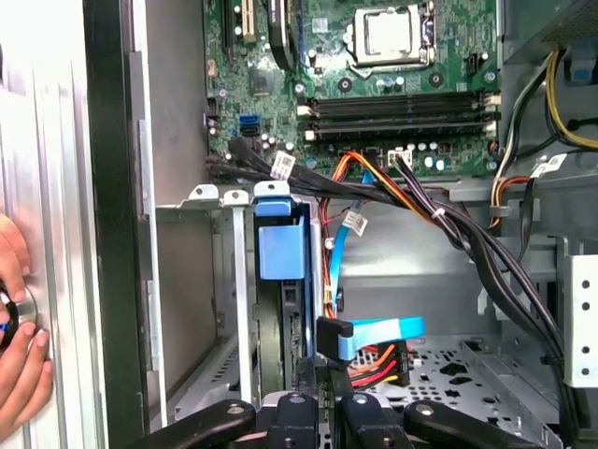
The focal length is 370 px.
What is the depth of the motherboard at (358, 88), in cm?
31.0
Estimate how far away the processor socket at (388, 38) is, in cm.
30.8
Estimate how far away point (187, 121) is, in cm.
27.5
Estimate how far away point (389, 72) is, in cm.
30.8
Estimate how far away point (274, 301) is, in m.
0.188
